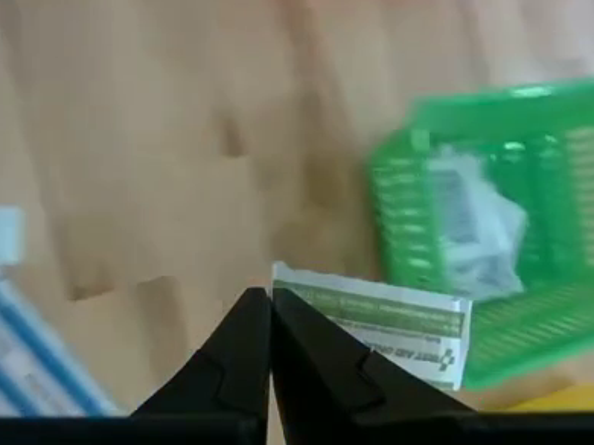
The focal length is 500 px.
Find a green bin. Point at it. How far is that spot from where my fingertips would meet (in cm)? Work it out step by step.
Where the fingertips would meet: at (279, 317), depth ≈ 10.9 cm
Green bin: at (539, 233), depth ≈ 27.0 cm
Forward = object depth − fingertip depth = 27.0 − 10.9 = 16.1 cm
Right of the fingertips ≈ 15.8 cm
Down from the fingertips ≈ -1.7 cm
Distance = √(forward² + right² + down²) = √(16.1² + 15.8² + (-1.7)²) = 22.6 cm
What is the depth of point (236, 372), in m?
0.069
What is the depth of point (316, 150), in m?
0.235
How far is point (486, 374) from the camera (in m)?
0.192
